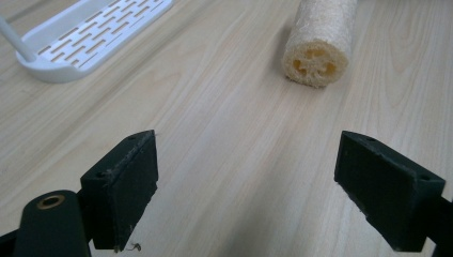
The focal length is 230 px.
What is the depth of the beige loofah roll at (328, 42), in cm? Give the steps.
True size ≈ 4.2 cm
Opposite edges: (290, 38), (350, 45)
Apparent size = √((350 - 290)² + (45 - 38)²) = 60 px
Distance from the camera = focal length × true size / apparent size = 230 × 4.2 / 60 = 16.1 cm
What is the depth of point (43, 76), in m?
0.186
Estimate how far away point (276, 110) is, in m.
0.180
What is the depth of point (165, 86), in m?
0.191
